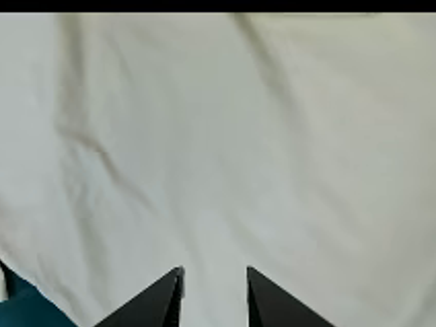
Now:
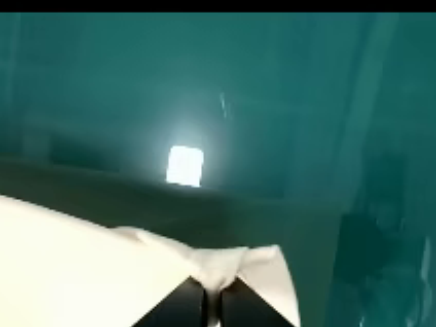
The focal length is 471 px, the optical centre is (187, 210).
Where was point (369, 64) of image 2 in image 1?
out of view
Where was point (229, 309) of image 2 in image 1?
on the gripper
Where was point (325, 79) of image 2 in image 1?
out of view
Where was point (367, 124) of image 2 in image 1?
out of view
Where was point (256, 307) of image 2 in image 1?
on the gripper
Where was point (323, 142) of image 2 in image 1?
out of view
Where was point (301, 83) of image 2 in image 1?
out of view
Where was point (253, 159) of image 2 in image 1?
out of view
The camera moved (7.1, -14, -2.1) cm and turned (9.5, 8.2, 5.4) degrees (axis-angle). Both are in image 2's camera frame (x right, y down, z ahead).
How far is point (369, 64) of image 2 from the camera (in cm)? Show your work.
Match in image 1: out of view, so can't triangulate
Depth by eye ≈ 28.5 cm
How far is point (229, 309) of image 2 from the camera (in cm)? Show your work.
Match in image 1: it moves with the camera, so can't triangulate
Depth by eye ≈ 13.5 cm
